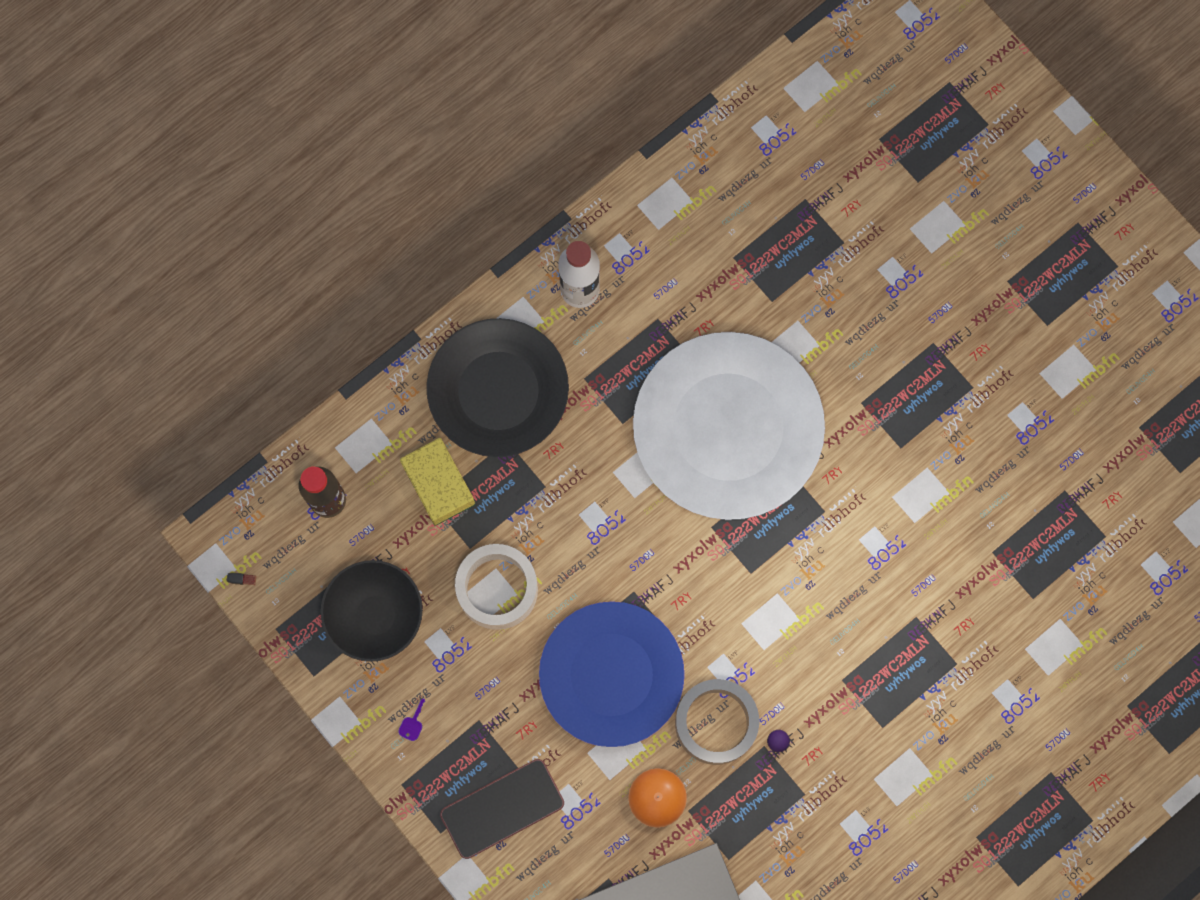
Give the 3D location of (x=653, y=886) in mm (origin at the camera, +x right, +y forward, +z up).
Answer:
(64, 2604, -518)

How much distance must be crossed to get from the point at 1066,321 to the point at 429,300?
3.759 ft

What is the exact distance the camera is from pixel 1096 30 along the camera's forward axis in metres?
3.634

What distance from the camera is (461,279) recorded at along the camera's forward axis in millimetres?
3550

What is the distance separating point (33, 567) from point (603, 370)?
115.4 centimetres

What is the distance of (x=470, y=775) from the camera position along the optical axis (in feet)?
8.831

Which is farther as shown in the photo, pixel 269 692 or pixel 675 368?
pixel 269 692

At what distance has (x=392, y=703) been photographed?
270.9cm

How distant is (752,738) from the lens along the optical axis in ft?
8.702

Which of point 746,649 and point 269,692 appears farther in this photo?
point 269,692

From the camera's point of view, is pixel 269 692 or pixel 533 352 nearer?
pixel 533 352

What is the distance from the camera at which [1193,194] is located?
357.8cm

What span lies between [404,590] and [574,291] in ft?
1.402

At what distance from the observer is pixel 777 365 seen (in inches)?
109.48

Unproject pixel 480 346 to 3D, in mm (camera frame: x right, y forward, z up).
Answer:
(-152, 2790, 132)

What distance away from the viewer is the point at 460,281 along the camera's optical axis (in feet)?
11.646

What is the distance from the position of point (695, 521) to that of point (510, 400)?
0.280 m
